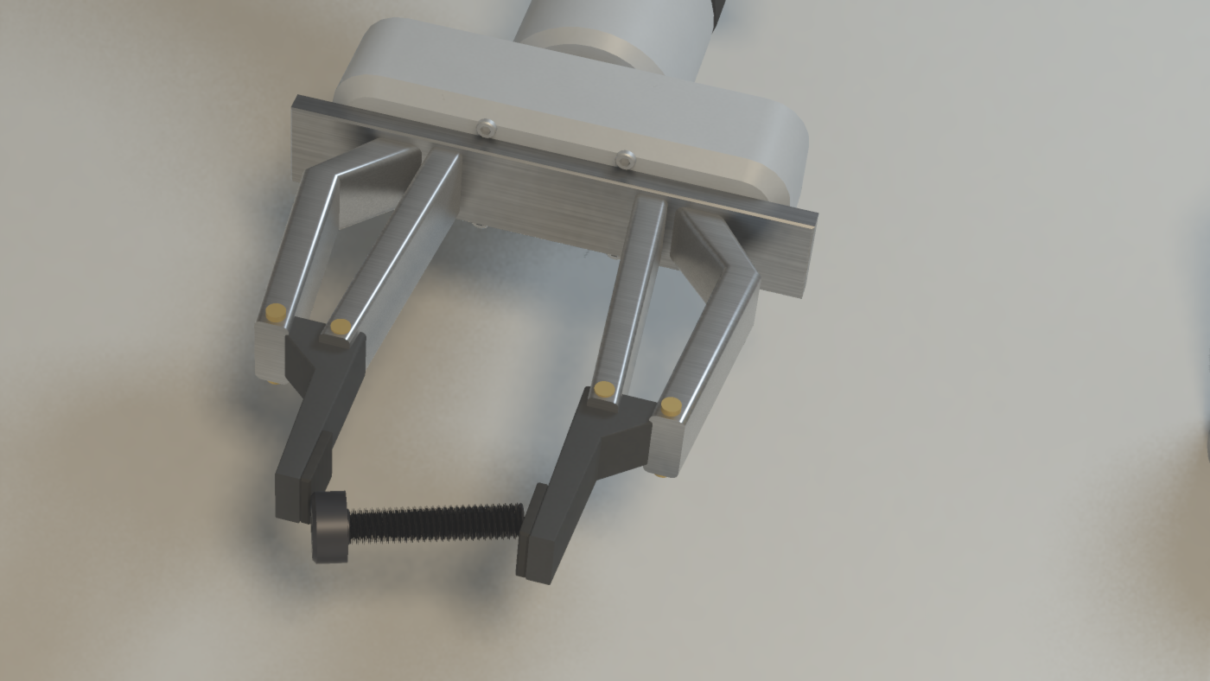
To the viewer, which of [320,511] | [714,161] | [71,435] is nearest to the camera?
[320,511]

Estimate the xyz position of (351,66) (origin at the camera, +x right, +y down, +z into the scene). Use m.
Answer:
(-0.061, -0.066, 0.664)

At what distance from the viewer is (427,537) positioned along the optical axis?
0.58m

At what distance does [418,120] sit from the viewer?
65.7 centimetres

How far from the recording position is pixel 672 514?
711 millimetres

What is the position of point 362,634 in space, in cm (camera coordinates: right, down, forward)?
(-5.9, 7.1, 66.7)

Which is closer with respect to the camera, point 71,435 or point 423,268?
point 423,268

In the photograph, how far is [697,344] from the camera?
61.5 centimetres

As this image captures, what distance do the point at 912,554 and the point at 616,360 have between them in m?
0.14

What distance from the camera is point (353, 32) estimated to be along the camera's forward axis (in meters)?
0.84

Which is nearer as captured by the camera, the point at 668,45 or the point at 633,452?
the point at 633,452

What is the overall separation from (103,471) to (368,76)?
0.12 m

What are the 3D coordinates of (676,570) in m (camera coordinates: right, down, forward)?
(0.018, 0.058, 0.697)

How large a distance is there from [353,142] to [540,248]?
0.13 meters

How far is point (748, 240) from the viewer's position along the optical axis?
0.65m

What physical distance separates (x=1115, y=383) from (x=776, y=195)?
16.8 centimetres

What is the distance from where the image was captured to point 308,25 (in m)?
0.84

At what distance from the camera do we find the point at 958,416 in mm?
754

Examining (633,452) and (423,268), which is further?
(423,268)

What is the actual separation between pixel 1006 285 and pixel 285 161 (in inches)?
8.28

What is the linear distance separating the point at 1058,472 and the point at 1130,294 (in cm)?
8.2

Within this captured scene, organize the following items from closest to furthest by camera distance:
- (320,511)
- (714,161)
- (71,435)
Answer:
1. (320,511)
2. (714,161)
3. (71,435)

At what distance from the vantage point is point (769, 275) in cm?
65.5
